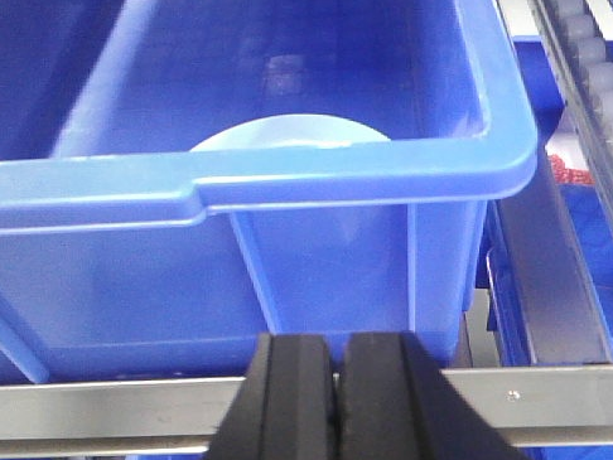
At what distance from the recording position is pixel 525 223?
0.368 metres

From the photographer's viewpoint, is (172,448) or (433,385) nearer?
(433,385)

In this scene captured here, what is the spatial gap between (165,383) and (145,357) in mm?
20

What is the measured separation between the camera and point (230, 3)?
617 mm

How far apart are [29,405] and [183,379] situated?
0.301 ft

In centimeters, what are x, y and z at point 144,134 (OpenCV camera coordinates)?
(-13.1, -7.8, 51.0)

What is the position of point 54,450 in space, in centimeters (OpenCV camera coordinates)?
(-15.8, 13.9, 40.9)

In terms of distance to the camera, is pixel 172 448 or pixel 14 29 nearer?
pixel 172 448

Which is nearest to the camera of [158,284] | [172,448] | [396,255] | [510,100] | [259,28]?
[510,100]

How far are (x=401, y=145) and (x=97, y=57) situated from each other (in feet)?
1.504

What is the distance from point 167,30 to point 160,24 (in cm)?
1.4

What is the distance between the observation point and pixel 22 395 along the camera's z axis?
1.158ft

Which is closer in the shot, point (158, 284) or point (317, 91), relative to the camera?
point (158, 284)

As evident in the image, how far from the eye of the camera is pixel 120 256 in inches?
10.34

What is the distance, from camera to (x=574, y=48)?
0.530 metres

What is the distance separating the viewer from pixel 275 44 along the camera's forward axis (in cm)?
56.2

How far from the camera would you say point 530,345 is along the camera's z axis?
318 mm

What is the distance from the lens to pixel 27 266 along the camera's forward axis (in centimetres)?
27.1

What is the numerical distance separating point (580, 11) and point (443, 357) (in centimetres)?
39.7

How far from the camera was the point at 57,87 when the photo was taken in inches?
21.62

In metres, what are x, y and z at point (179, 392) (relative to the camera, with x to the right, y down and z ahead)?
(-0.069, 0.089, 0.349)

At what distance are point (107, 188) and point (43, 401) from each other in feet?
0.642

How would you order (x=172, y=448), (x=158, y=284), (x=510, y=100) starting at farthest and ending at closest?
(x=172, y=448), (x=158, y=284), (x=510, y=100)
